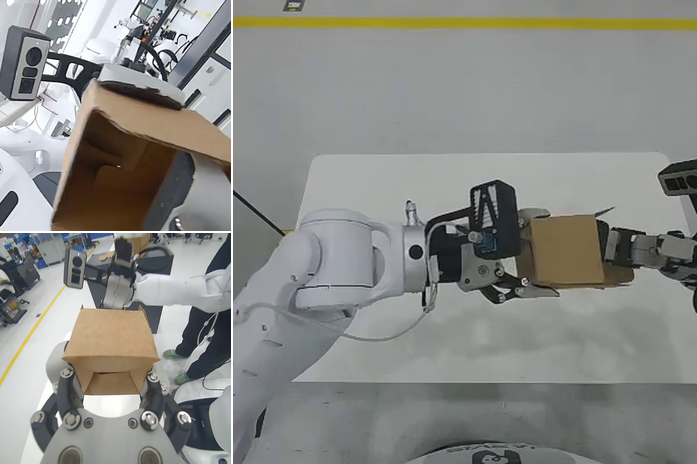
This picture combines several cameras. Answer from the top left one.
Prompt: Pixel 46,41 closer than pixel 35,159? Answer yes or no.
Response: yes

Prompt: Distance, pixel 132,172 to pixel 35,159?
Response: 39.6 cm

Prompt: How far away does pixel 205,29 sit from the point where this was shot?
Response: 124.4 cm

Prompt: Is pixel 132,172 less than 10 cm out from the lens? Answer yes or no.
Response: no

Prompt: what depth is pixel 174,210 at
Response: 8.3 cm

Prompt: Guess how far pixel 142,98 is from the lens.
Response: 16.8 cm

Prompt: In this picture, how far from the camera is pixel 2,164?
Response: 35.5 cm

